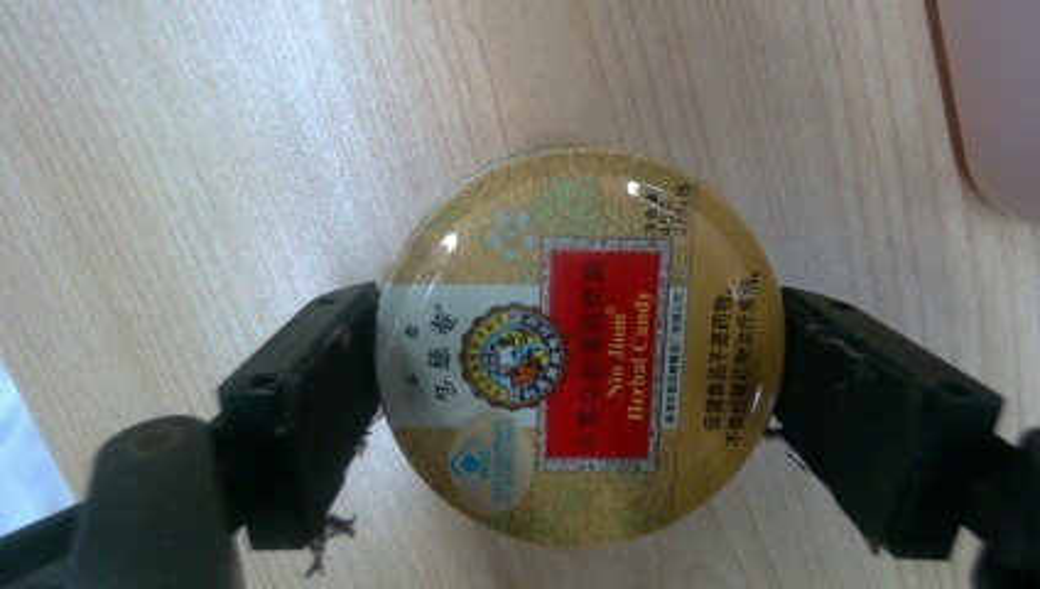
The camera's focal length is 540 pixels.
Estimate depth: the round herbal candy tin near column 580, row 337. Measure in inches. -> About 3.0 in.
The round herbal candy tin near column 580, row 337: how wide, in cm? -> About 5.8 cm.
